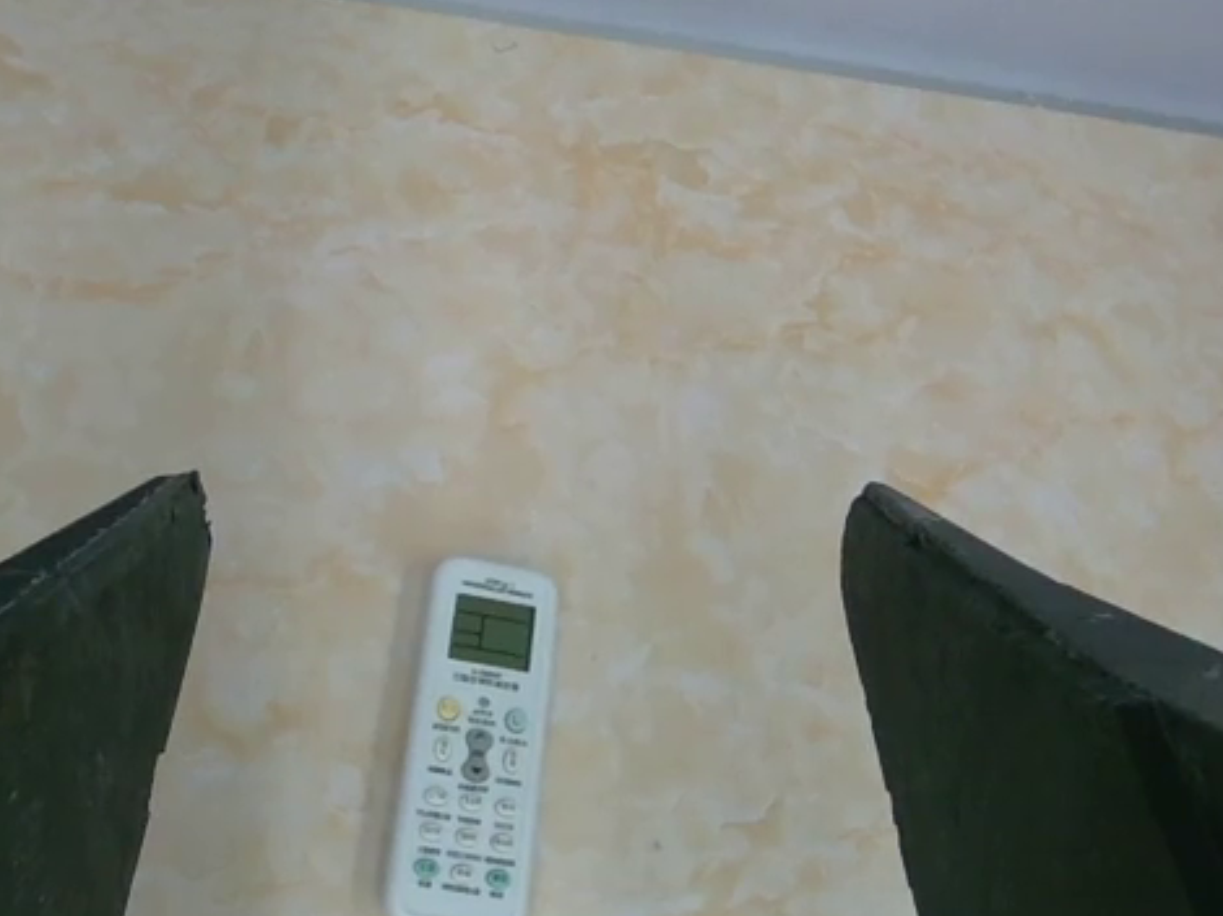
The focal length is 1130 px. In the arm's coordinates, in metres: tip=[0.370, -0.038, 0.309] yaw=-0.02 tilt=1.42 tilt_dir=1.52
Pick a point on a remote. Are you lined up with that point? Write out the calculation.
Remote: pixel (467, 808)
Going straight down, the gripper lands at: (322, 843)
Error right in the image ≈ 0.047 m
Error up in the image ≈ 0.010 m
Image right, in the arm's axes = (cos(yaw), sin(yaw)) = (cos(-0.02), sin(-0.02)) = (1.000, -0.020)
Image up, in the arm's axes = (-sin(yaw), cos(yaw)) = (0.020, 1.000)
Move = error right * image right + error up * image up = 0.047 * (1.000, -0.020) + 0.010 * (0.020, 1.000) = (0.047, 0.009) m
Goal = tip + move = (0.370, -0.038) + (0.047, 0.009) = (0.417, -0.029) m
Length of the move = sqrt(0.047^2 + 0.009^2) = 0.048 m
Lined up (within 0.02 m)? 0.048 >= 0.02, so no
